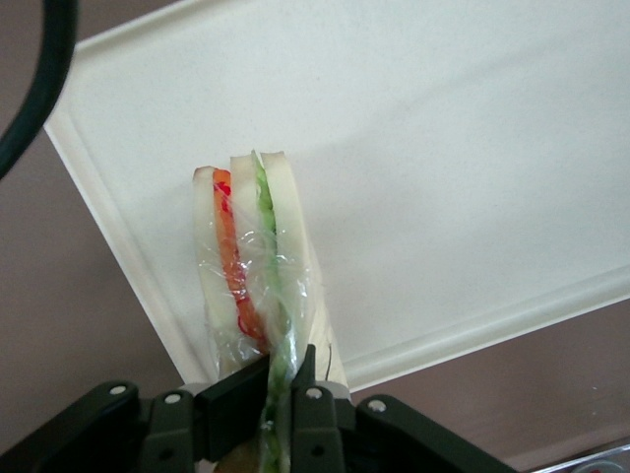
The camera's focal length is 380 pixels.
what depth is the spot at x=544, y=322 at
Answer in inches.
11.0 in.
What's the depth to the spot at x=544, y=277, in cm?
27.1 cm.
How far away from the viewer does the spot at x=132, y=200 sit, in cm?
24.1 cm.
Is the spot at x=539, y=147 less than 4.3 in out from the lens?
No.
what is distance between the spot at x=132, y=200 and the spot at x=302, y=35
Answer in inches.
5.7 in.
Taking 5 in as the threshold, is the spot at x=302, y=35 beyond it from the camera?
Yes.
